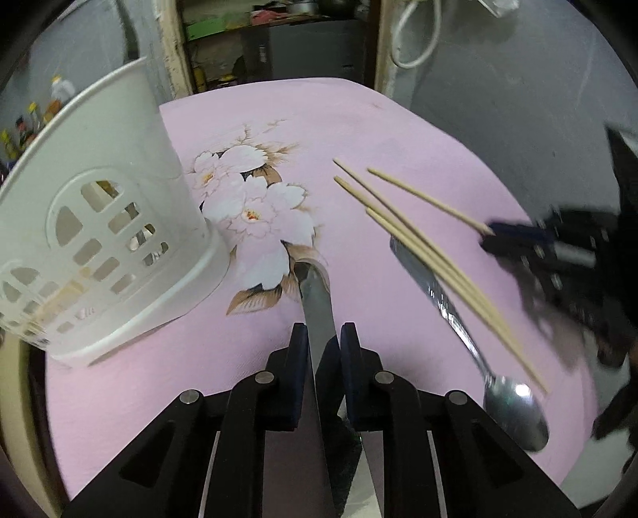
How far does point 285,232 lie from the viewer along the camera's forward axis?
16.2cm

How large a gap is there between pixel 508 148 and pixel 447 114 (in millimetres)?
267

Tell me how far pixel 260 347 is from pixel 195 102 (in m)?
0.407

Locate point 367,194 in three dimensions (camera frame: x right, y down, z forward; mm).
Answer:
(37, -58, 182)

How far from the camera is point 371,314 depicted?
0.433ft

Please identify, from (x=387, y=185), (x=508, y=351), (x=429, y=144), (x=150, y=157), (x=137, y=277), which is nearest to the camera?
(x=150, y=157)

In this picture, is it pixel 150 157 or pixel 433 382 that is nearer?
pixel 150 157

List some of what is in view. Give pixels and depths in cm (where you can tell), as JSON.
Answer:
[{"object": "white perforated utensil holder", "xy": [108, 235]}, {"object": "steel spoon", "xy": [514, 411]}, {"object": "steel utensil handle", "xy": [317, 303], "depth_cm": 13.6}, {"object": "pink flowered table", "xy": [359, 120], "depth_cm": 25.1}]

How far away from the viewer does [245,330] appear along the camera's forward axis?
4.91 inches

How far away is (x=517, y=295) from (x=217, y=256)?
0.675 feet

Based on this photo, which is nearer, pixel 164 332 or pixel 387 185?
pixel 164 332

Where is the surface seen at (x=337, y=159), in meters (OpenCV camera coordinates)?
(0.015, -0.100, 0.207)

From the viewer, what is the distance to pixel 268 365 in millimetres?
90

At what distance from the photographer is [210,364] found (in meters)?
0.114

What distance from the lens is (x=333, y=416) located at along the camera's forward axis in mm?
101

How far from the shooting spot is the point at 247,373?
11.2cm

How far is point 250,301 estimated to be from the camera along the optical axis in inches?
5.23

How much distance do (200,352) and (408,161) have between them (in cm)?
22.8
